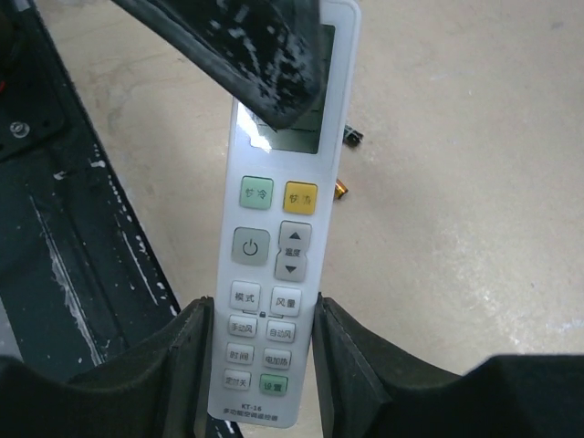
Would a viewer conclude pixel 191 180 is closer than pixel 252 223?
No

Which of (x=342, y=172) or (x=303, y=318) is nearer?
(x=303, y=318)

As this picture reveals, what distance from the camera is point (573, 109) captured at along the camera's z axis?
0.315 m

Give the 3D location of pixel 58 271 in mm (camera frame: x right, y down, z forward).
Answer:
(-172, 39, 280)

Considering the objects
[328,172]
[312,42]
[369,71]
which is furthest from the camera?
[369,71]

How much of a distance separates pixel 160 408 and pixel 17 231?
29.2cm

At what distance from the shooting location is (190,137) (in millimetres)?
311

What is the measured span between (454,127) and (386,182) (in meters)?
0.070

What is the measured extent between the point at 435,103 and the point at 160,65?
22.6 cm

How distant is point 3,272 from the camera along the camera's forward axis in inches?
10.97

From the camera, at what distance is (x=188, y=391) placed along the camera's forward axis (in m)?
0.084

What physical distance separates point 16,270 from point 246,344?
0.237m

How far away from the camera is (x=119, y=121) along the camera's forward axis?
0.315 m

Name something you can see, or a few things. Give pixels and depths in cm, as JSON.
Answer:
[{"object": "remote control", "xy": [276, 228], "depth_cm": 12.6}]

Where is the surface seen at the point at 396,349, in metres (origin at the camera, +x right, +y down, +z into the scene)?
(0.022, 0.027, 0.083)

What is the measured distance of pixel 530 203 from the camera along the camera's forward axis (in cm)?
29.7

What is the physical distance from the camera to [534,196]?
0.299 metres

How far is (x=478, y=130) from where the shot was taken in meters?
0.311
